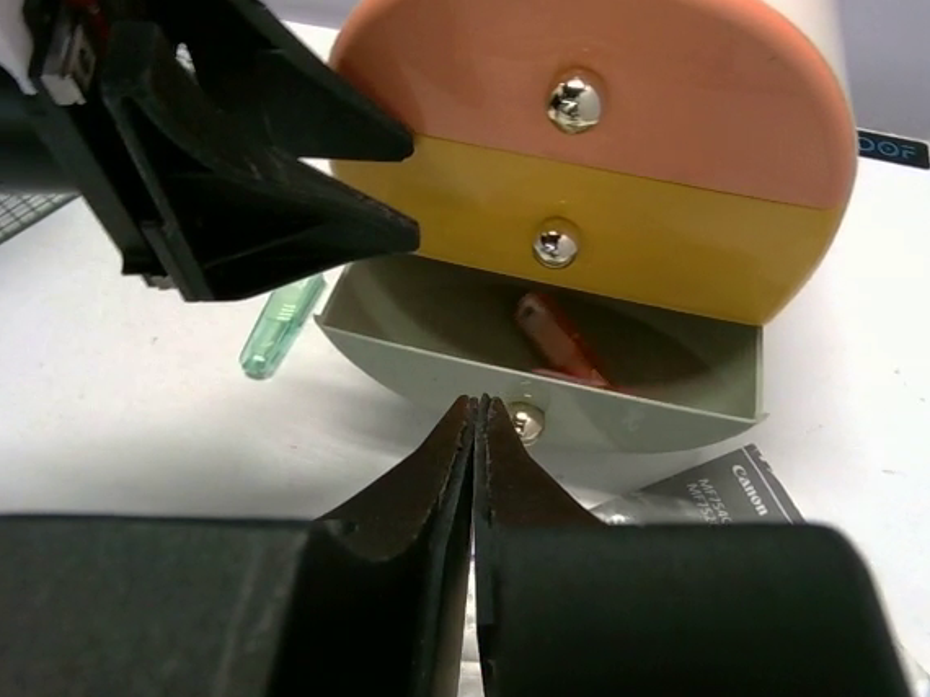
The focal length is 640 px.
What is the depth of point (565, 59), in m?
0.22
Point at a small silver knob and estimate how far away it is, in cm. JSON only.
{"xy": [576, 100], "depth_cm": 22.1}
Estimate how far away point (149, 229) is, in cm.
19.2
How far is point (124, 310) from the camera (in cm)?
43.0
